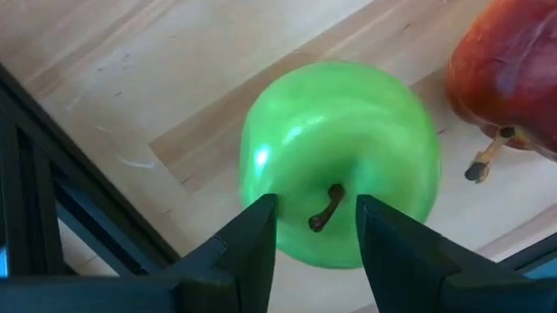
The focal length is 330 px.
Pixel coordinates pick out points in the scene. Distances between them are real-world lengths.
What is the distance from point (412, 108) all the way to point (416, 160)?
0.02 metres

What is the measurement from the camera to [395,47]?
5.97 inches

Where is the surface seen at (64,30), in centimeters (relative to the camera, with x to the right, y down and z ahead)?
(-9.2, -5.4, 14.1)

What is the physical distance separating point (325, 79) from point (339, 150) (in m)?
0.02

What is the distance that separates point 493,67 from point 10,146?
0.602 feet

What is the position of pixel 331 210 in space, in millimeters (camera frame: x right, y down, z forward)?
(17, 17, 102)

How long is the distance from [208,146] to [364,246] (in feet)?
0.32

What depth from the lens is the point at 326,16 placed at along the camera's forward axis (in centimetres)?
14.5

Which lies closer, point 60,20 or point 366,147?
point 366,147

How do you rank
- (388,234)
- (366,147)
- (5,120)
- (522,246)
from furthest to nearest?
1. (522,246)
2. (5,120)
3. (366,147)
4. (388,234)

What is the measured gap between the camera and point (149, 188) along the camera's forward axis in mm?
171

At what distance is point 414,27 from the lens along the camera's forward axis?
0.15m

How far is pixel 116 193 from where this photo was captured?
0.17 meters

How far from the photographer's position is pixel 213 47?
14.7 cm

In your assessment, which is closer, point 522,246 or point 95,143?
point 95,143

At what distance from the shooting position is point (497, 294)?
44 mm

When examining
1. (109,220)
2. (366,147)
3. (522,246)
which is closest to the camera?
(366,147)

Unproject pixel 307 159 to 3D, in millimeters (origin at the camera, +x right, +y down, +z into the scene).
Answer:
(9, 1, 100)

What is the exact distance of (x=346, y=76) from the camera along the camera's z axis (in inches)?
4.22

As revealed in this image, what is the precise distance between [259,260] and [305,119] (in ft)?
0.14

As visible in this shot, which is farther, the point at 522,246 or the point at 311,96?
the point at 522,246

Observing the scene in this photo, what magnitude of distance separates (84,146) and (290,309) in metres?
0.15

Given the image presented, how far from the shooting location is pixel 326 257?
0.11m
